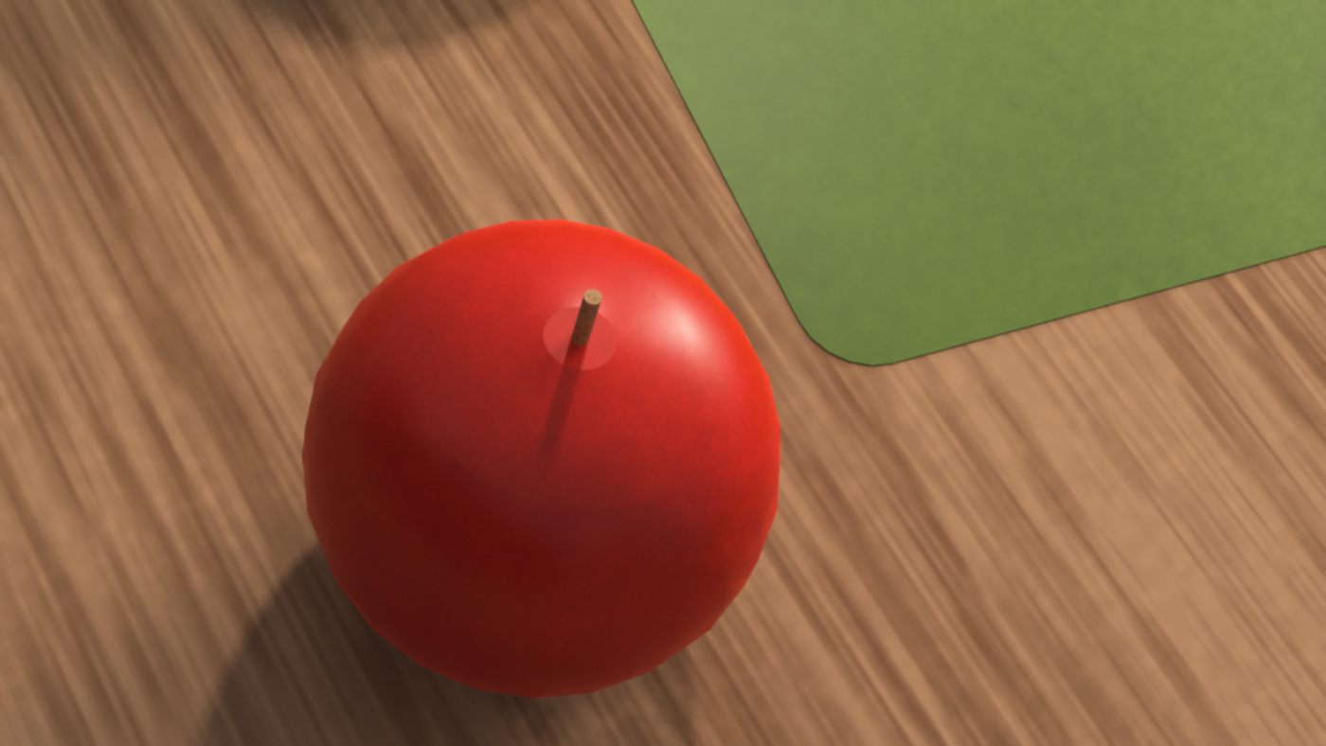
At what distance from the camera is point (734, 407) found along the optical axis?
280 mm

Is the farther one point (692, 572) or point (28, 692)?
point (28, 692)

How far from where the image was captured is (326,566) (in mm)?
319

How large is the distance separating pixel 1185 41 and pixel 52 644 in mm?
265

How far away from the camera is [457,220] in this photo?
1.185ft

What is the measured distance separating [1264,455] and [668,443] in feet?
0.49

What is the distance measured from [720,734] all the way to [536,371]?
0.264 ft

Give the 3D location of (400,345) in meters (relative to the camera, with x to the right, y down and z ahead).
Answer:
(-0.036, -0.004, 0.275)

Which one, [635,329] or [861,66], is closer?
[635,329]

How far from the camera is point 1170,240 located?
0.39 m

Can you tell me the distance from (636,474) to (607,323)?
0.87 inches

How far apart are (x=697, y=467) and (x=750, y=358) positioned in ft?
0.08

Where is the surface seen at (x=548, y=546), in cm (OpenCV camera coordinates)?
(-1.5, 2.3, 26.6)

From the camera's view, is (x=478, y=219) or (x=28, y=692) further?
(x=478, y=219)

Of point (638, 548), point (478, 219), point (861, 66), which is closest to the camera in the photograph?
point (638, 548)

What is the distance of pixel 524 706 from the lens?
0.31 meters

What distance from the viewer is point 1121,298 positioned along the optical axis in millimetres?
383

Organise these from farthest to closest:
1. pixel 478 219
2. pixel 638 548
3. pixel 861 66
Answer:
pixel 861 66 > pixel 478 219 > pixel 638 548

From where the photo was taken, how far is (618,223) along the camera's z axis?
1.208 ft

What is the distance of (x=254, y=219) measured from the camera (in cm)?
35.2

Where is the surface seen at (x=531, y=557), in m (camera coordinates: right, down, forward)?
(-0.018, 0.025, 0.266)

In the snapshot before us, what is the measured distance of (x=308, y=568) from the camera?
1.045ft

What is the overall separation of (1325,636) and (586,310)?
16.4 cm
